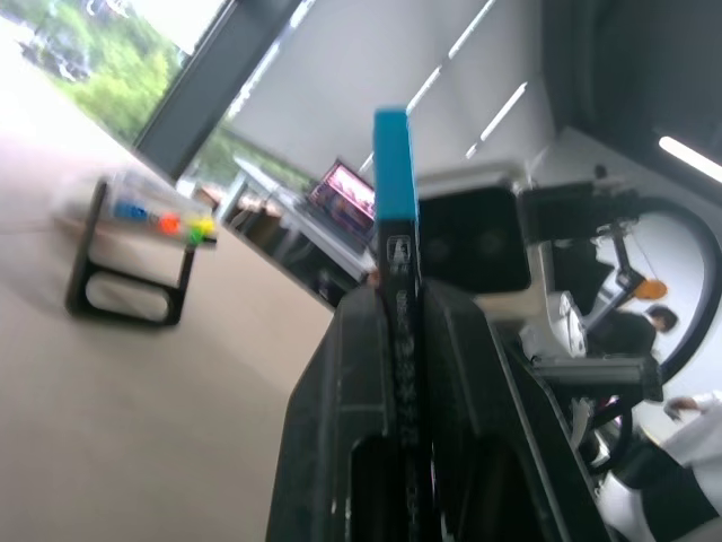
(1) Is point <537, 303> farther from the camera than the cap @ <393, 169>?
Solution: yes
